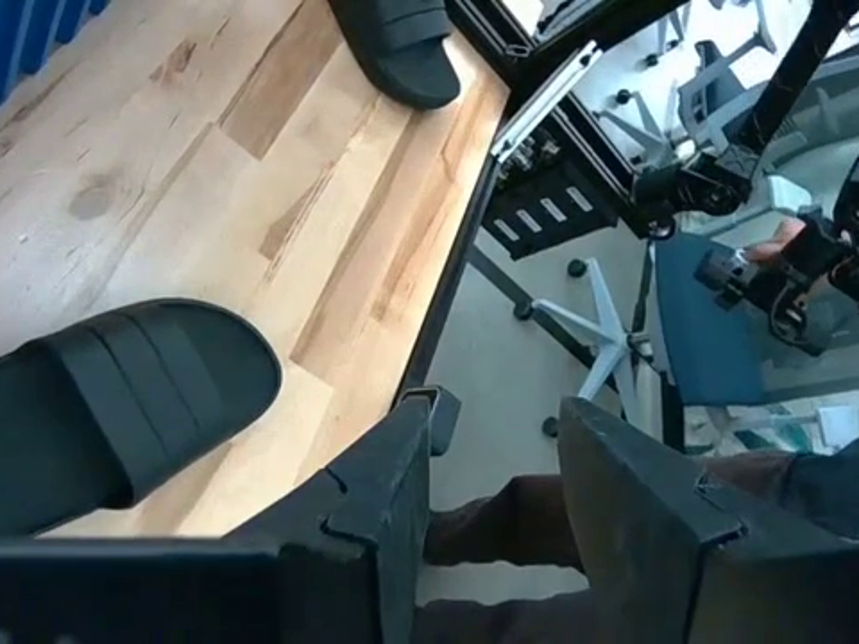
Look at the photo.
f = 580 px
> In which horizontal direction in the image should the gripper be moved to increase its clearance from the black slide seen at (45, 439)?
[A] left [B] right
[B] right
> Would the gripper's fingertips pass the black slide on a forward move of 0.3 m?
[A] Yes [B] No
[A] Yes
